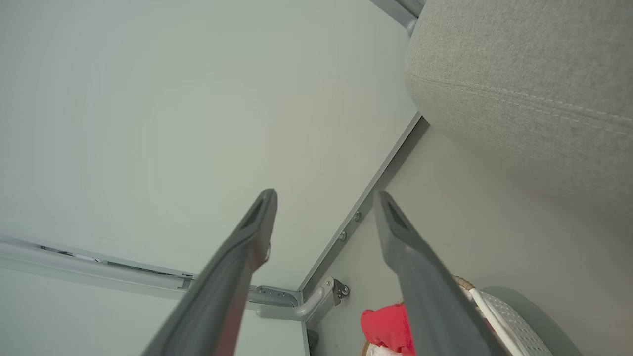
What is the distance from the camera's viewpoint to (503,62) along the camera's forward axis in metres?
0.197

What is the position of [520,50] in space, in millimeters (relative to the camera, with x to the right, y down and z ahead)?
(161, -100, 181)

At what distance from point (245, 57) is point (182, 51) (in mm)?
138

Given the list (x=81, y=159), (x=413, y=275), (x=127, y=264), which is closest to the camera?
(x=413, y=275)

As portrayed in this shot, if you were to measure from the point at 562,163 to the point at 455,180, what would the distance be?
439 millimetres

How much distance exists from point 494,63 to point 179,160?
684 millimetres

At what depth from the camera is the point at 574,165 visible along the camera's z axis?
0.170 metres

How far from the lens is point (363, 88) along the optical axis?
63.8 cm

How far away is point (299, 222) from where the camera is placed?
812mm

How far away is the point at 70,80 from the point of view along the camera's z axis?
1.668 feet

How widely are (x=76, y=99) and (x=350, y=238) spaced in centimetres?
88.3

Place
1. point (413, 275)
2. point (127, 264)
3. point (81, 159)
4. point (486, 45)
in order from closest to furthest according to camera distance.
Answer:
point (413, 275) → point (486, 45) → point (81, 159) → point (127, 264)

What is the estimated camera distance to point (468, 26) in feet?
0.770

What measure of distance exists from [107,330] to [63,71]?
2.011 feet

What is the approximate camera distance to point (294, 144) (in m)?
0.679

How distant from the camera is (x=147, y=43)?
1.674ft

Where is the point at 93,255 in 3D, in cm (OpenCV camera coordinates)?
(-70.0, 24.4, 73.3)

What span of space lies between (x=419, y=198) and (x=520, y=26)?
0.541m

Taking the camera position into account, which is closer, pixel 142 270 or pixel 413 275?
pixel 413 275

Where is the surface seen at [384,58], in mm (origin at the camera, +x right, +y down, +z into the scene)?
(174, -303, 610)

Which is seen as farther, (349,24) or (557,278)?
(349,24)

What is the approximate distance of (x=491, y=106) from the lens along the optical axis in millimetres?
218

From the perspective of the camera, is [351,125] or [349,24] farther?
[351,125]
